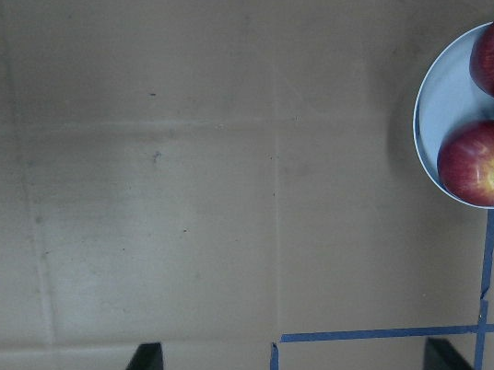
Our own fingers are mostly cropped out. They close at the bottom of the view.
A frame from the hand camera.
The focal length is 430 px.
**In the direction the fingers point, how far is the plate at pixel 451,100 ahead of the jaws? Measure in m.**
About 0.280 m, forward only.

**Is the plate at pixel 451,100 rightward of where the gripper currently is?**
Yes.

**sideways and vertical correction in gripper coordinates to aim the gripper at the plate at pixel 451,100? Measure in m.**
Move 0.180 m right and 0.130 m up.

